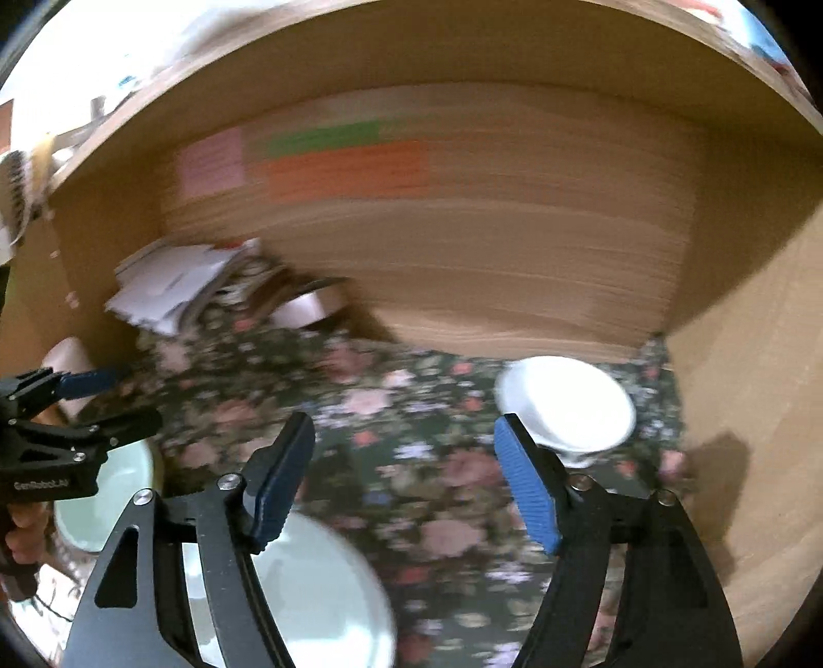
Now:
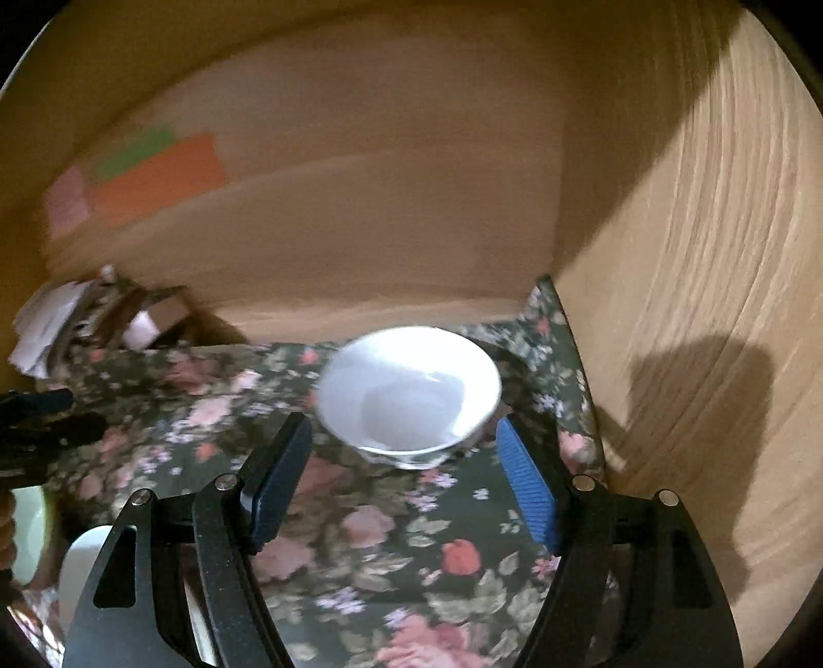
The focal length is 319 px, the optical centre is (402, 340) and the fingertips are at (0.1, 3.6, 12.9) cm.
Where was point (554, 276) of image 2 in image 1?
[667, 333]
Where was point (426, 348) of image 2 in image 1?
[572, 376]
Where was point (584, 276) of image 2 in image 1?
[692, 337]
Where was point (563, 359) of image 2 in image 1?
[671, 398]
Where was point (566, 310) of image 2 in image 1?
[673, 362]
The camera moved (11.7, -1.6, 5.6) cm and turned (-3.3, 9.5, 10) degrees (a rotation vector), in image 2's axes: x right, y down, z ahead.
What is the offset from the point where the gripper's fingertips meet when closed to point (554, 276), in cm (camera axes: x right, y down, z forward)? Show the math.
Match in image 1: (667, 333)
Lens distortion: too large to triangulate
Estimated depth ≈ 28.7 cm
Right of the camera ≈ 15.1 cm
Down from the camera ≈ -6.4 cm
From the fingertips = (right, down, depth) − fingertips = (15.1, -6.4, 28.7) − (0.1, 3.6, 12.9) = (15.0, -10.0, 15.8) cm
If I closed now, would that point be between the fingertips? no
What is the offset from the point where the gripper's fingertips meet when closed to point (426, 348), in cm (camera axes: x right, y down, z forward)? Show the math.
Match in image 1: (572, 376)
Lens distortion: too large to triangulate
Estimated depth ≈ 29.4 cm
Right of the camera = (x − centre x) × depth ÷ focal length = (426 − 402) × 29.4 ÷ 319 = 2.2 cm
Down from the camera = (y − centre y) × depth ÷ focal length = (348 − 340) × 29.4 ÷ 319 = 0.7 cm
From the fingertips = (right, down, depth) − fingertips = (2.2, 0.7, 29.4) − (0.1, 3.6, 12.9) = (2.1, -2.9, 16.5) cm
If I closed now, would that point be between the fingertips? no
